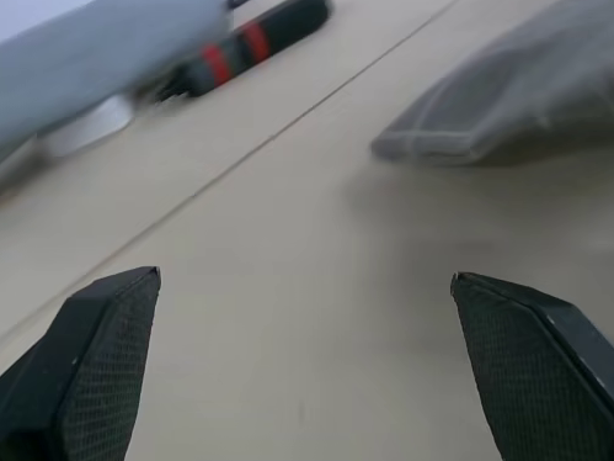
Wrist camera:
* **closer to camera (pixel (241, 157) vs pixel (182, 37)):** Pixel (241, 157)
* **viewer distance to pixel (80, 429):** 58 millimetres
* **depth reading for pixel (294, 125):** 300 millimetres
